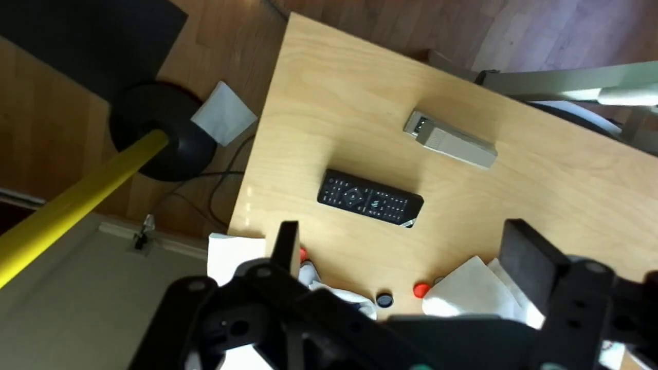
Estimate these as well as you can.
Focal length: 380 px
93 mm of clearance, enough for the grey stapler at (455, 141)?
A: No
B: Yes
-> B
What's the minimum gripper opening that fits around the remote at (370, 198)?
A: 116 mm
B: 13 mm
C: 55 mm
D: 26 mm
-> C
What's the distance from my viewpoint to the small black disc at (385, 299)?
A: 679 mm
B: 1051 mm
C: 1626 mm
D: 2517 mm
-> A
